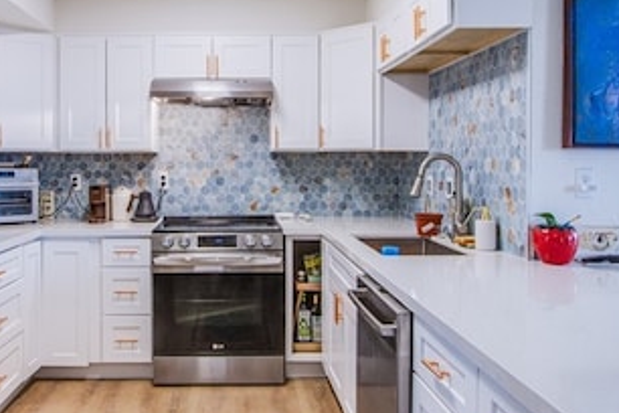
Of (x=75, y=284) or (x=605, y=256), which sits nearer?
(x=605, y=256)

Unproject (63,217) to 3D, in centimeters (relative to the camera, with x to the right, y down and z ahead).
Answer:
(-172, 7, 345)

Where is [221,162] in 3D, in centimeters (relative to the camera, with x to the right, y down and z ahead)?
(-63, -31, 357)

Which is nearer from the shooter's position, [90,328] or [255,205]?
[90,328]

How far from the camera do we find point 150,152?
3424mm

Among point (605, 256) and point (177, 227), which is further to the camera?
point (177, 227)

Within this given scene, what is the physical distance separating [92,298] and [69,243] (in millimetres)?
349

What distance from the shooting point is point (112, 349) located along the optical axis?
3.05 metres

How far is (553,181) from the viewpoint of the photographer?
2200 millimetres

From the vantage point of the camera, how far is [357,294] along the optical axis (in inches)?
81.7

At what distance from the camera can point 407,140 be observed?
127 inches

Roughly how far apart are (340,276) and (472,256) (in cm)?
68

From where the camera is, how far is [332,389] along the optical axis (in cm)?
307

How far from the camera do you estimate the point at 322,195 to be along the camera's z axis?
3.71m

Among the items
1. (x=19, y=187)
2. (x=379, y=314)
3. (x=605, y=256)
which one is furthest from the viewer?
(x=19, y=187)

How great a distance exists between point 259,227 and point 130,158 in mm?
1094

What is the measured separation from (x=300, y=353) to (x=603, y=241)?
1723 millimetres

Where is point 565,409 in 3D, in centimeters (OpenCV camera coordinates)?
(39, 31, 93)

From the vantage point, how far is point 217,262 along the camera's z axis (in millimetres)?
3028

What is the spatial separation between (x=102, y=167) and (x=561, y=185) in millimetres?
2733

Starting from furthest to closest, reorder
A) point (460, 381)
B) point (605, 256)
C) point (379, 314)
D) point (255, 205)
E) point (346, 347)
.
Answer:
point (255, 205) > point (346, 347) > point (605, 256) > point (379, 314) > point (460, 381)

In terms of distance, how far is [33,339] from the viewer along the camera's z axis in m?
2.87

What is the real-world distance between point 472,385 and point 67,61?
2981 millimetres
